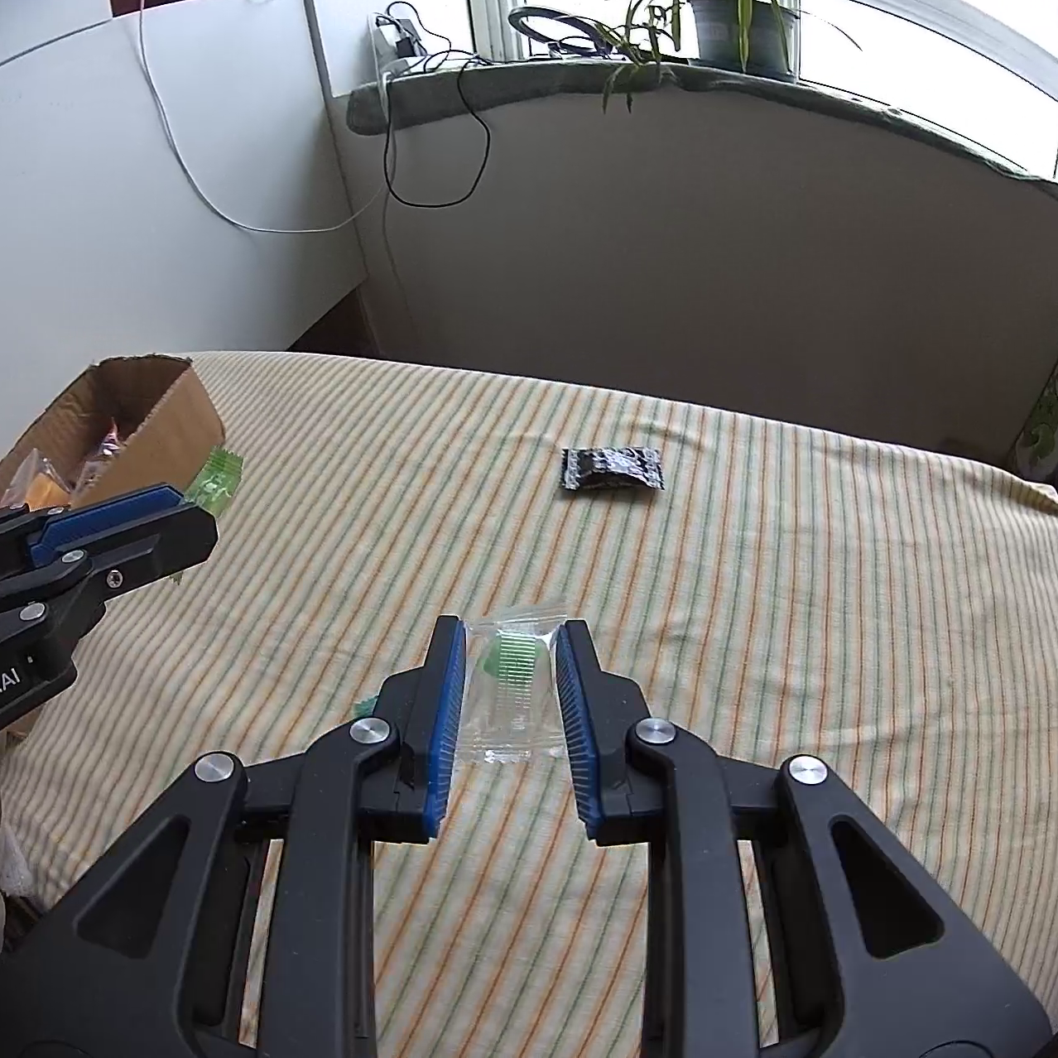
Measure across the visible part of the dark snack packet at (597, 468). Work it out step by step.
Physical size: about 5.1 cm
Edge pixels: (562, 468), (661, 468)
Size in pixels = 661 - 562 = 99 px
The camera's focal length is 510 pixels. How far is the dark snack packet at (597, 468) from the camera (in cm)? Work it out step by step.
Distance = focal length * physical size / size in pixels = 510 * 5.1 / 99 = 26.3 cm
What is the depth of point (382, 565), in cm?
23.9
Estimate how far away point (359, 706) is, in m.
0.190
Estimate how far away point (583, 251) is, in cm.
60.7
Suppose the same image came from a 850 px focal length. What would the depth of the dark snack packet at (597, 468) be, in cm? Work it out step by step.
Distance = focal length * physical size / size in pixels = 850 * 5.1 / 99 = 43.8 cm
